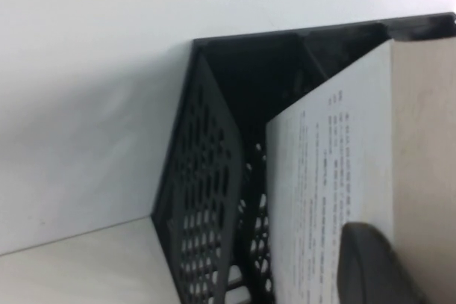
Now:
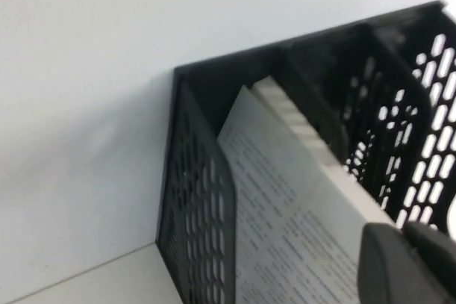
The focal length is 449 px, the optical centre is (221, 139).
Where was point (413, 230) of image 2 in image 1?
on the gripper
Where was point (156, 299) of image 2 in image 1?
[144, 271]
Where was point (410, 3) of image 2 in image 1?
[426, 10]
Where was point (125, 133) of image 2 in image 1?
[138, 99]
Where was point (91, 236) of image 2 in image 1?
[90, 200]
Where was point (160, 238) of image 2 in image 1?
[156, 212]
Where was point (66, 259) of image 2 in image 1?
[62, 220]
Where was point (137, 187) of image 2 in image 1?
[141, 157]
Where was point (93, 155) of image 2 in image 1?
[105, 117]
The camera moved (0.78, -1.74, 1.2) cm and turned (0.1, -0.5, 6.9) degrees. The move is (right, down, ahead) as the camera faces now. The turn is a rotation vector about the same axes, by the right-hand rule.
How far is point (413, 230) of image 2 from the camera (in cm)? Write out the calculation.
Match in image 1: it moves with the camera, so can't triangulate
Depth by eye ≈ 10.4 cm
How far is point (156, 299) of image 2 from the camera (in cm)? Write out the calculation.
Match in image 1: (144, 271)
Lens distortion: small
Without the rotation = (144, 271) rotated by (-0.1, 0.5, -6.9) degrees = (164, 280)
Shift in y = 280 − 299 = -19 px
Pixels from centre = 280 − 139 = 141 px
Depth = (focal length × move down − pixels from centre × move ahead) ÷ shift = (449 × (-1.74) − 141 × 1.2) ÷ (-19) = (-781.26 − 169.2) ÷ (-19) = -950.46 ÷ (-19) = 50.0 cm
